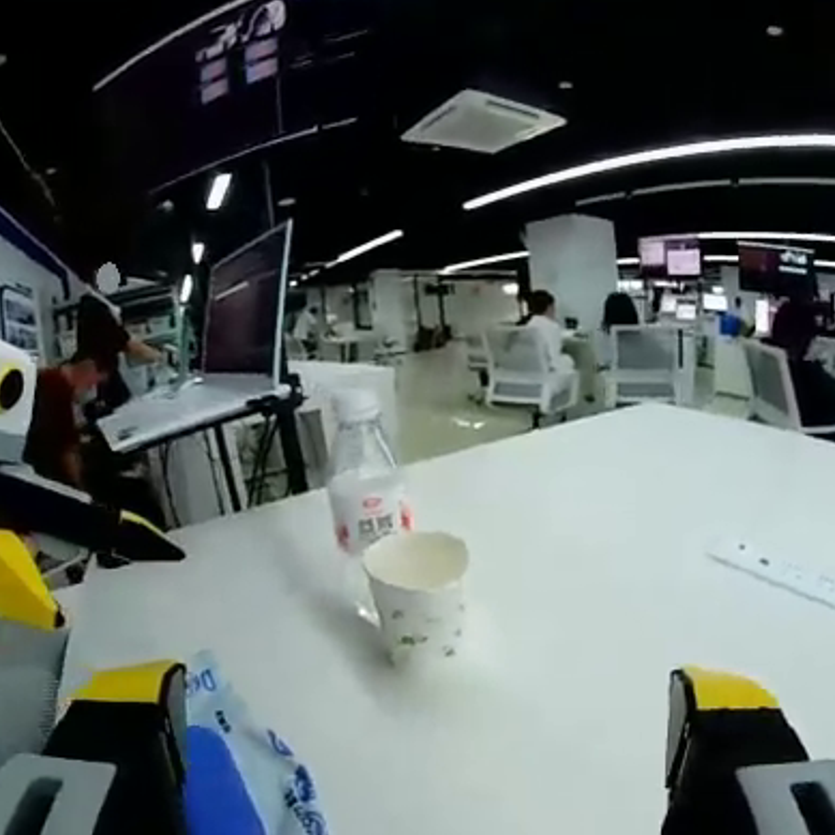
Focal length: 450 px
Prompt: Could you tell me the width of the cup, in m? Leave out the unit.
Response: 0.056

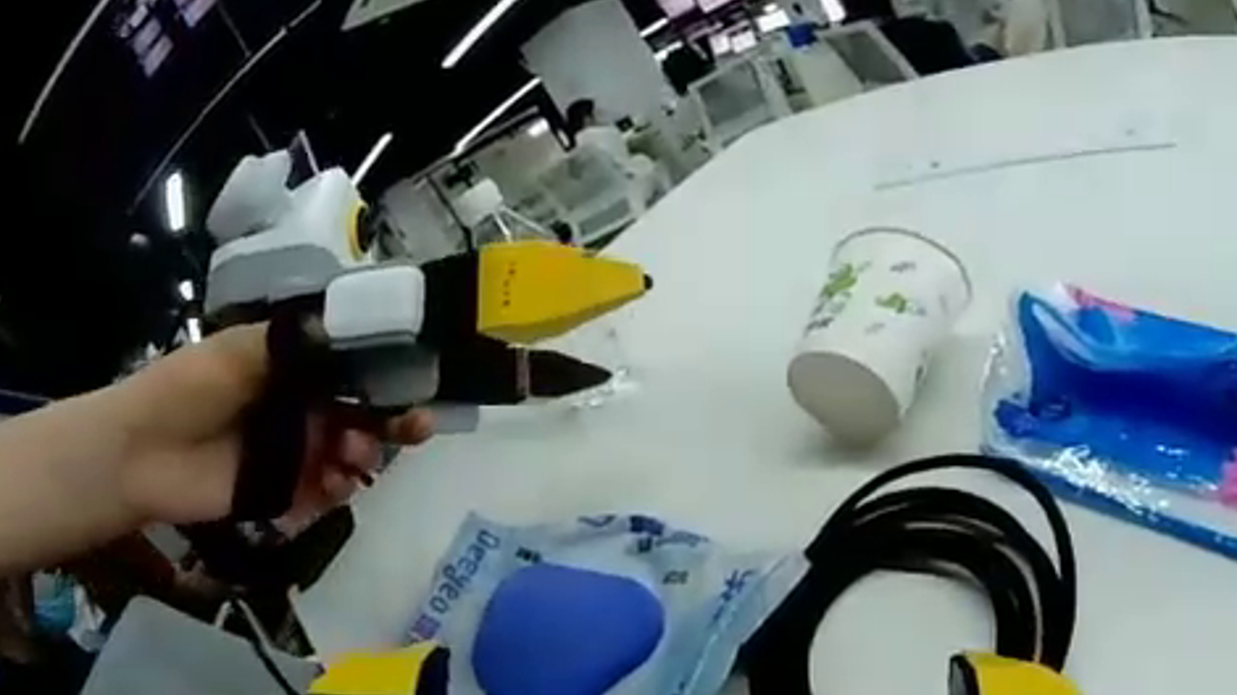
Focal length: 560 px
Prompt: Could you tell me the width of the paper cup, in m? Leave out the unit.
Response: 0.054

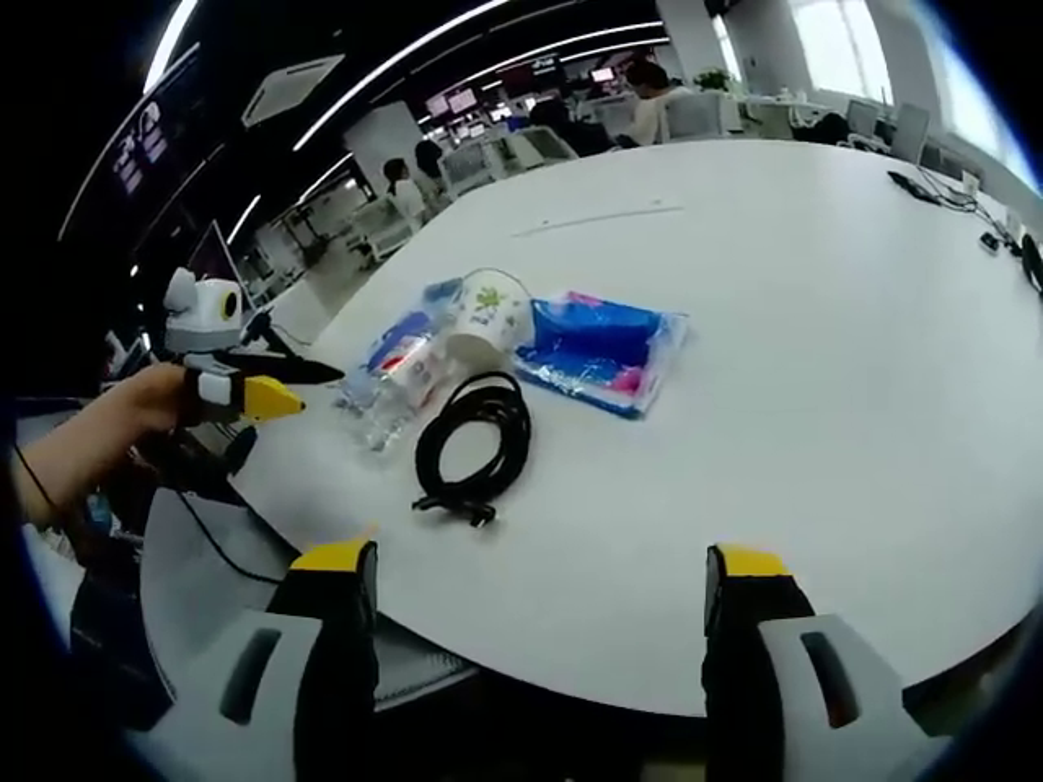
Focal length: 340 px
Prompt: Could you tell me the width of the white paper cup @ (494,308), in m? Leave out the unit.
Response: 0.071

